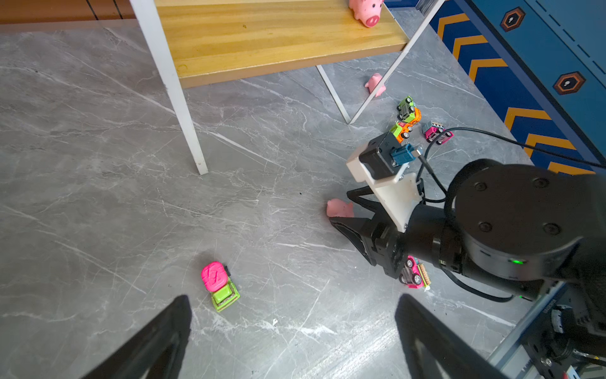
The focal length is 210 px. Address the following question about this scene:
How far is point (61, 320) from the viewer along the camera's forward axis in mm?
224

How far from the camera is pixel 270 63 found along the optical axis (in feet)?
0.66

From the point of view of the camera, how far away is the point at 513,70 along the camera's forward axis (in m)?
0.56

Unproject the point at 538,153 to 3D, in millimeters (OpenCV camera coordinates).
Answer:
(645, -78, 562)

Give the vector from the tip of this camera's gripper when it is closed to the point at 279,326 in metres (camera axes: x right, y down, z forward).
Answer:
(-0.019, 0.118, 0.178)

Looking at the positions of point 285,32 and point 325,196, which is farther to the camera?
point 325,196

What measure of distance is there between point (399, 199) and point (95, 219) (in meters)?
0.36

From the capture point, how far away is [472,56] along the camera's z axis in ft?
2.05

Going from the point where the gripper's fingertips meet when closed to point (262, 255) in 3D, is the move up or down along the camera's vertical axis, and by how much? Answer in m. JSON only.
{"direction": "down", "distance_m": 0.040}

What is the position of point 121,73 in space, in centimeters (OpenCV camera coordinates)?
(-27.4, -16.5, 33.5)

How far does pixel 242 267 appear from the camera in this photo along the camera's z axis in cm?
28.4

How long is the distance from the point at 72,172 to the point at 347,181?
0.39 m

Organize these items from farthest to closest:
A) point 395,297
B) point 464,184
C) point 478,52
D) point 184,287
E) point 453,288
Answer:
1. point 478,52
2. point 453,288
3. point 395,297
4. point 184,287
5. point 464,184

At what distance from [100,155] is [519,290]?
1.563 ft

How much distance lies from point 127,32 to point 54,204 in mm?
287

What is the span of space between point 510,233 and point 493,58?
715 millimetres

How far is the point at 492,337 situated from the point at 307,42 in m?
0.49

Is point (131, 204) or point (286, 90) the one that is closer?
point (131, 204)

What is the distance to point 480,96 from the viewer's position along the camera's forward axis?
1.863 feet

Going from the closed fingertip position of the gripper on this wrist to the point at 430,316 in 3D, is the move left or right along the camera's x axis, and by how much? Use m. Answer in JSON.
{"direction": "right", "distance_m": 0.049}

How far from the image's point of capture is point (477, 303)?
1.164 feet

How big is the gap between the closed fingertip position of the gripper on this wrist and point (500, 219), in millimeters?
140

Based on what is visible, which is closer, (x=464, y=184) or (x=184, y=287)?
(x=464, y=184)

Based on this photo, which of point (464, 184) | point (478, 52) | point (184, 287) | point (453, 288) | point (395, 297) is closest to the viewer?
point (464, 184)

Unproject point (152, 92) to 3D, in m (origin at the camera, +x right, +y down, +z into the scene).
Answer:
(-0.227, -0.139, 0.338)

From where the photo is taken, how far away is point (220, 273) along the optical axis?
246mm

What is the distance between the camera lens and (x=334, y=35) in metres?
0.24
